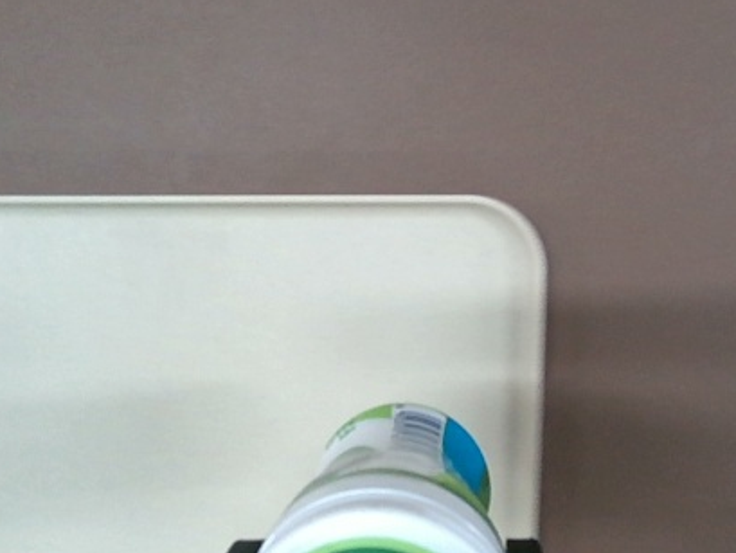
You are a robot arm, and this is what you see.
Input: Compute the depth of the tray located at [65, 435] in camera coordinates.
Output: About 34.8 centimeters.
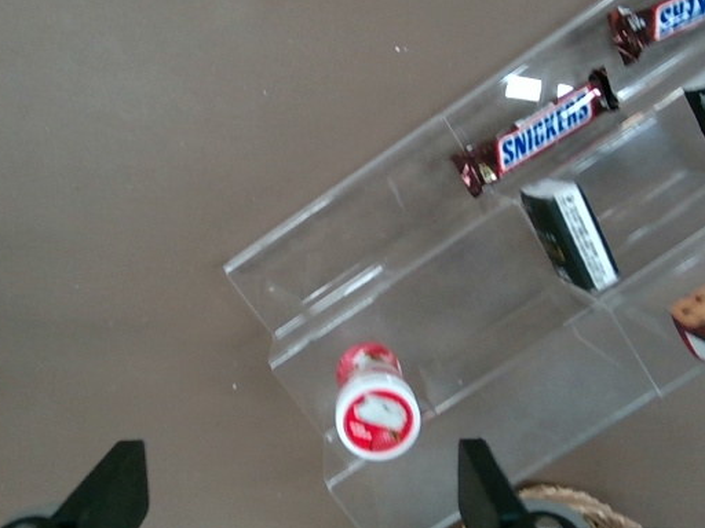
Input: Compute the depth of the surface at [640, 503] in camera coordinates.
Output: About 55.3 centimeters.
